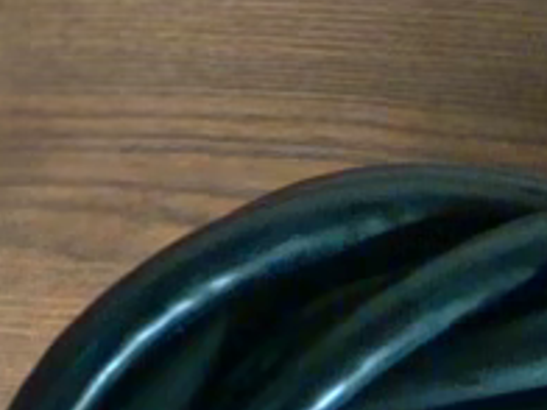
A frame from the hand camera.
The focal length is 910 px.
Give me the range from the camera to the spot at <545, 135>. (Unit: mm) 265 millimeters.
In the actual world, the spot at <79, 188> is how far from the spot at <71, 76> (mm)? 28 millimeters.
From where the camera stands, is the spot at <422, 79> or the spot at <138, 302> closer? The spot at <138, 302>.
